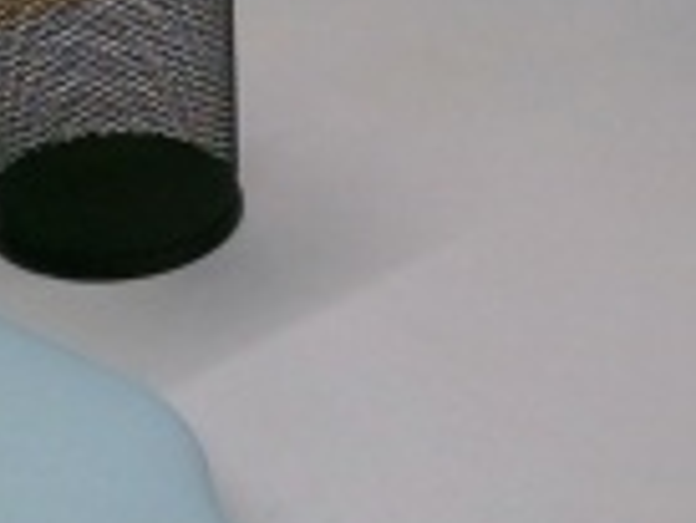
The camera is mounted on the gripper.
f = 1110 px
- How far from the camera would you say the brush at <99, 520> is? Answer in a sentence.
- The brush at <99, 520> has a depth from the camera of 199 millimetres.
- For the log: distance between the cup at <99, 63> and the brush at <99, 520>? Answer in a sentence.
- The estimated distance from the brush at <99, 520> to the cup at <99, 63> is 134 millimetres.
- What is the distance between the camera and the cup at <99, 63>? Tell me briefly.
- The camera depth at the cup at <99, 63> is 288 millimetres.
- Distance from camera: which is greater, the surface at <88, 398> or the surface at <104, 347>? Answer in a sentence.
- Ranking the surface at <88, 398> and the surface at <104, 347> by depth, the farther comes out as the surface at <104, 347>.
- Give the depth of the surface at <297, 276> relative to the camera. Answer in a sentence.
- Relative to the camera, the surface at <297, 276> sits at a depth of 331 millimetres.
